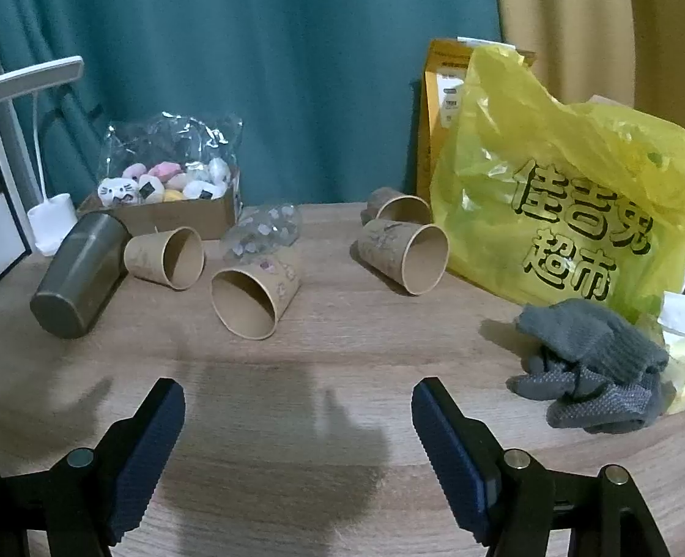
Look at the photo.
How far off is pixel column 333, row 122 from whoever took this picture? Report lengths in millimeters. Close to 528 mm.
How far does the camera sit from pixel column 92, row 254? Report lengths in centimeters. 35.6 cm from the camera.
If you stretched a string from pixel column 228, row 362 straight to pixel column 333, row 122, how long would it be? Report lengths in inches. ~15.1 in
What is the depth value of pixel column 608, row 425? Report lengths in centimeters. I'd estimate 22.7 cm.
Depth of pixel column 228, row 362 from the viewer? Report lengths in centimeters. Approximately 31.8 cm.
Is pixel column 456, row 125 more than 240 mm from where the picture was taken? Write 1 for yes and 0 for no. 1
